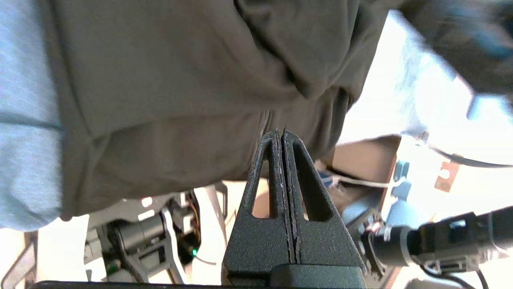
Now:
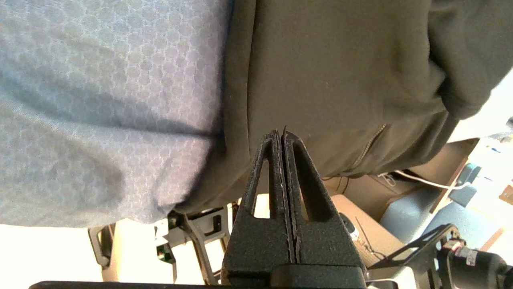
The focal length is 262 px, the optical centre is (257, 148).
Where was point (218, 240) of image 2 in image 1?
[164, 271]
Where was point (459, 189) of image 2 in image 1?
[398, 186]
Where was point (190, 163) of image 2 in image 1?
[43, 155]
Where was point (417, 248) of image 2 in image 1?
hidden
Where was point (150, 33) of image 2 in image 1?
out of view
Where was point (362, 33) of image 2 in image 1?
[184, 29]
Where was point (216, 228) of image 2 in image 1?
[162, 259]
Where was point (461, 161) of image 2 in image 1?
[392, 160]
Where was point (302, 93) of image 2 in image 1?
[136, 81]
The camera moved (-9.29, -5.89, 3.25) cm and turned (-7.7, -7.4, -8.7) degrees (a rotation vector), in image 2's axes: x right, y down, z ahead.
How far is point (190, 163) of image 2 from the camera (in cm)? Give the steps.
Match in image 1: (43, 155)
Lens distortion: small
Corrected for the turn = (43, 155) rotated by (7.7, 7.4, 8.7) degrees = (96, 93)
Disparity in x = 96 - 190 = -94 px
Pixels from centre = 96 - 257 = -161 px
Depth = (focal length * move right - pixels from centre * move ahead) / disparity = (262 * (-9.29) - (-161) * 3.25) / (-94) = (-2433.98 - (-523.25)) / (-94) = -1910.73 / (-94) = 20.3 cm
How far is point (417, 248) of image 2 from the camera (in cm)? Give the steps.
Match in image 1: hidden, so can't triangulate
Depth by eye: about 51.6 cm
